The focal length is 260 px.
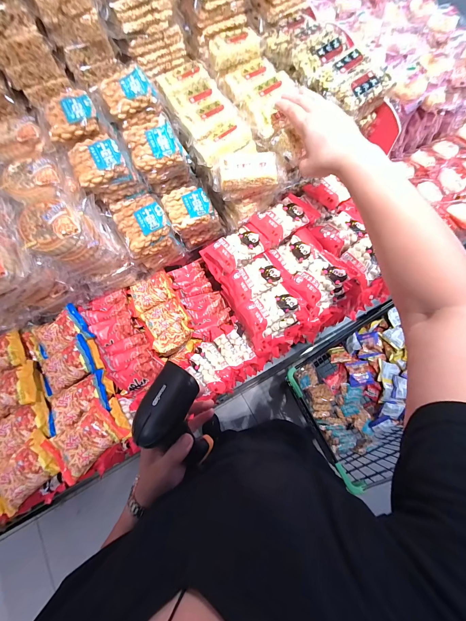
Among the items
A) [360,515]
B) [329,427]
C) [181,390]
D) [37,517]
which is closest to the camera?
[360,515]

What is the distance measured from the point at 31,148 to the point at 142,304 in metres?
0.30

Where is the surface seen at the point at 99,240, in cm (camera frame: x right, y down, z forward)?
(-20.3, -10.6, 39.4)

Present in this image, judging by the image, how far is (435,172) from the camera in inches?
23.23

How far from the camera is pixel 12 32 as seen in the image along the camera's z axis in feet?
1.15

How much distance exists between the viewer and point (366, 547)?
0.19m

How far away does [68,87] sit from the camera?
42.0 cm

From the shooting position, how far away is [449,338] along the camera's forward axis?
24.7 cm

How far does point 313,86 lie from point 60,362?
2.098ft

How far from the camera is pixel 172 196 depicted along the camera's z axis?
475 millimetres

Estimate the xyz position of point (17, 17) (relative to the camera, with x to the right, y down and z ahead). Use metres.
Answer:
(-0.286, -0.388, 0.345)

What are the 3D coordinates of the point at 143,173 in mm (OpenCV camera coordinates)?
(-145, -222, 422)

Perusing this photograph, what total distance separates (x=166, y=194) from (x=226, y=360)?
33.5cm

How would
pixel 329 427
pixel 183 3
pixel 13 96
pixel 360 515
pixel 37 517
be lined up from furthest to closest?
pixel 37 517, pixel 329 427, pixel 183 3, pixel 13 96, pixel 360 515

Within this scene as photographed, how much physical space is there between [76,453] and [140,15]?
67.3 cm

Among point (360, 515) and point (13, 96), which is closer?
point (360, 515)

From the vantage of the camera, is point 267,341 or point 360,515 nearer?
point 360,515

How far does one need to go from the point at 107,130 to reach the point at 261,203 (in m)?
0.29

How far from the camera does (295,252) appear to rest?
48.5cm

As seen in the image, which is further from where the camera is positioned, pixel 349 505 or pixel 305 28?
pixel 305 28

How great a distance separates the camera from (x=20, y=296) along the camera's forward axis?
385 millimetres

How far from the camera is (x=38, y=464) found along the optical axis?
1.237ft

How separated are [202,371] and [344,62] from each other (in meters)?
0.58
